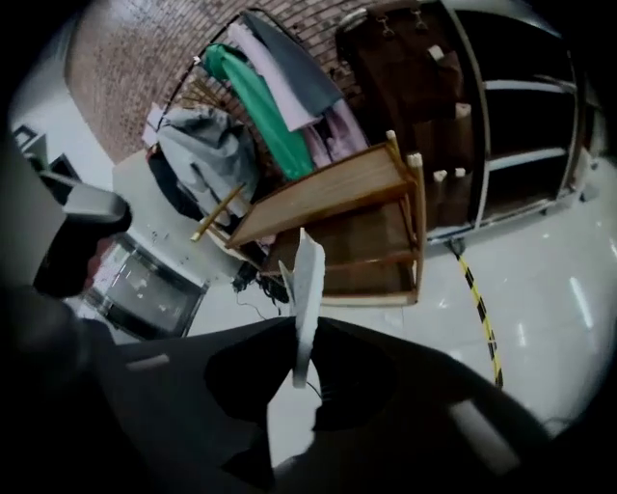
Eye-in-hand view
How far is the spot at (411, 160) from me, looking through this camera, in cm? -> It's about 19.9 cm away.
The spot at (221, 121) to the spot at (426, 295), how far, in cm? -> Straight line: 151.5 cm.
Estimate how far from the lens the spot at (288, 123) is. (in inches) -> Depth: 15.4 in.
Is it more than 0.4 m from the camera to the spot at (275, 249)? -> Yes
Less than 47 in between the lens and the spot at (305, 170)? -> Yes
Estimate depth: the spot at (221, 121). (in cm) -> About 63.6 cm from the camera.
